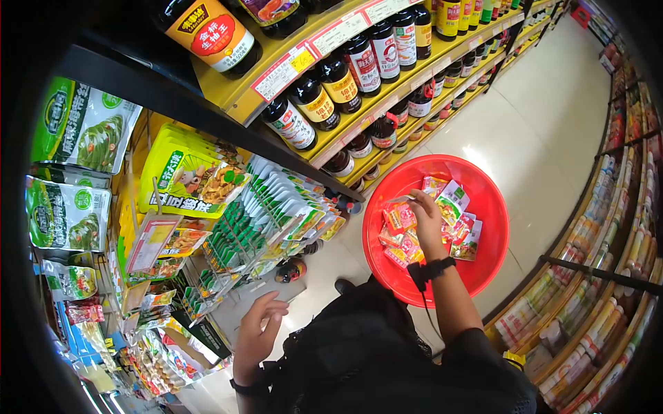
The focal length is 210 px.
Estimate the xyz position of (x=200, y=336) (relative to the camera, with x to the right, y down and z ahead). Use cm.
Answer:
(-51.0, 44.3, 49.8)

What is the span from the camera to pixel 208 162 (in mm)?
240

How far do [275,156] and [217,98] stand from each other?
0.16 metres

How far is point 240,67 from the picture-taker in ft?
0.68

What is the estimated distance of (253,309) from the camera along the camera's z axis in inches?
12.07

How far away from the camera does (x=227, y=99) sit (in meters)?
0.22

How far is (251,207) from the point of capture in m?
0.45

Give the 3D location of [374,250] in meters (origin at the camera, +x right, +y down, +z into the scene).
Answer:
(0.101, 0.161, 0.808)

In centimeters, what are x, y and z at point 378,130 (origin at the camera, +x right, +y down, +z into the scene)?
(9.8, -25.7, 66.7)

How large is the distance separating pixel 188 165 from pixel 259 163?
23.5 centimetres

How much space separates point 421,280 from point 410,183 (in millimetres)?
461

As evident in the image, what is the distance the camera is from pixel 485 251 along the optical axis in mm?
715

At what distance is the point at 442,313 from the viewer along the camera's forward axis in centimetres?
35.8

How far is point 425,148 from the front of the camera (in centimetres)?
124.7

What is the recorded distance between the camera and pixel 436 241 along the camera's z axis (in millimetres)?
409

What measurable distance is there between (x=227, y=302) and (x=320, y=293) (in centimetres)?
74.1
